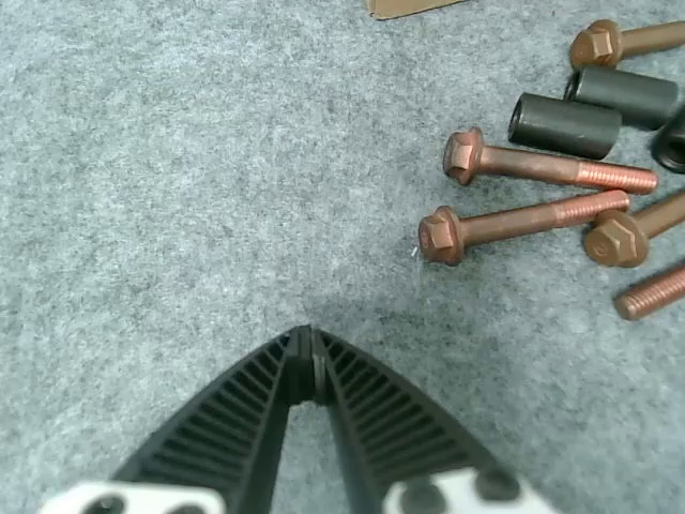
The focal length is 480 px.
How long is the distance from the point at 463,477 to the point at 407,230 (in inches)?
4.28

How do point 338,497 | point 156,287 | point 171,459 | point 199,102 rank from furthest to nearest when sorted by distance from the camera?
point 199,102
point 156,287
point 338,497
point 171,459

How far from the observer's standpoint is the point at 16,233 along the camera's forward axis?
175 mm

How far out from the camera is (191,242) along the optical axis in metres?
0.174

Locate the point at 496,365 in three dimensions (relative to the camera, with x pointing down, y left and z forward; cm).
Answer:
(3.6, -5.1, 15.9)

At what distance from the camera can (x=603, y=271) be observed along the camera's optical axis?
0.169 meters

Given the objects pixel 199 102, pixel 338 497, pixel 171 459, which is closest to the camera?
pixel 171 459

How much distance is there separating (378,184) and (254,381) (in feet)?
0.321

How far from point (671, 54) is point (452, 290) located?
0.141 meters

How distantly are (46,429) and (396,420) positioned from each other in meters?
0.122

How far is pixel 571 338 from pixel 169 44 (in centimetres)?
19.3

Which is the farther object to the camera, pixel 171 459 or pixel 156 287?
pixel 156 287

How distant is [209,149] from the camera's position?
0.186 m

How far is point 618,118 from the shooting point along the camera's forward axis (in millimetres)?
169

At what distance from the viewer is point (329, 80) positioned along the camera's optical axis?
0.196 meters

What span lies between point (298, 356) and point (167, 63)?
146mm

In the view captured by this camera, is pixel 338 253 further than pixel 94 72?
No

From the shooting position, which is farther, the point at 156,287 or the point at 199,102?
the point at 199,102

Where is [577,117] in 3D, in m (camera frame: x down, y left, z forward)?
(-0.049, -0.083, 0.170)

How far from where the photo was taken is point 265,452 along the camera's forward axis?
0.089 metres

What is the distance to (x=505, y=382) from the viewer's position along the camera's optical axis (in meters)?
0.157

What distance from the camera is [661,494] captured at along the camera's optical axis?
146 mm

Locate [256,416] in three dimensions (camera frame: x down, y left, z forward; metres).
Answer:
(0.031, 0.017, 0.095)
